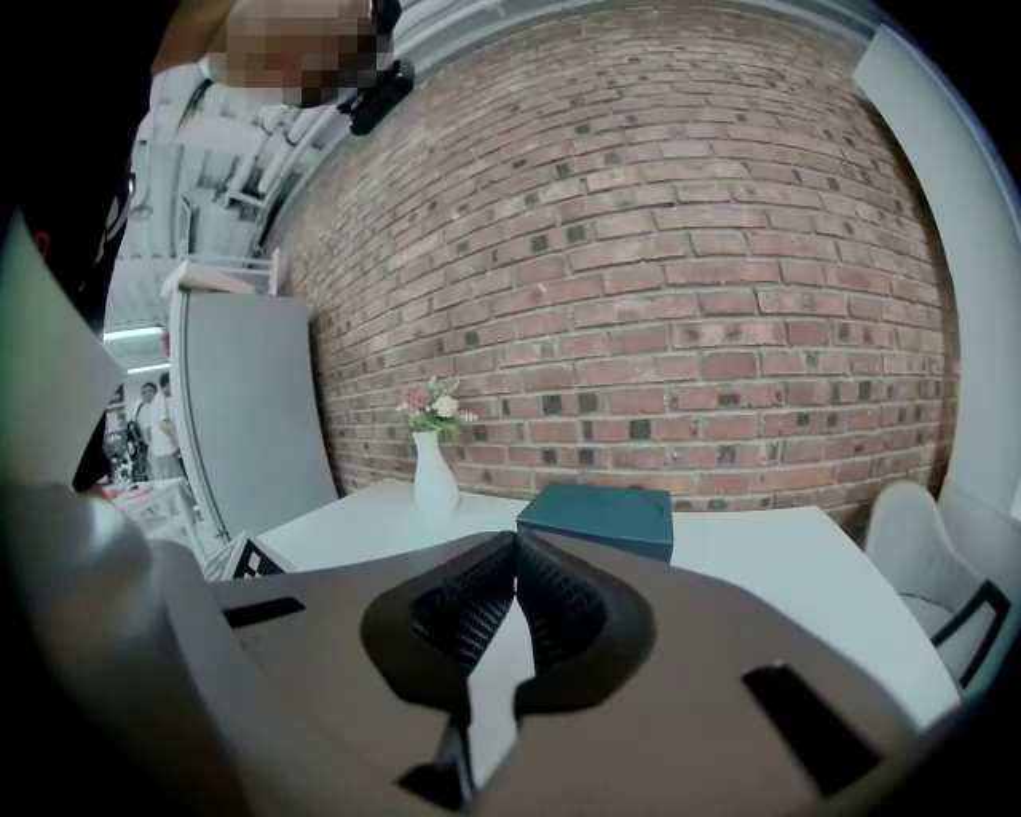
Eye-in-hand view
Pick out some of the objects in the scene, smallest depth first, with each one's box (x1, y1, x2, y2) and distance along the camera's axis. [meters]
1. dark teal box: [517, 483, 673, 563], 0.337 m
2. white vase: [412, 431, 459, 520], 0.541 m

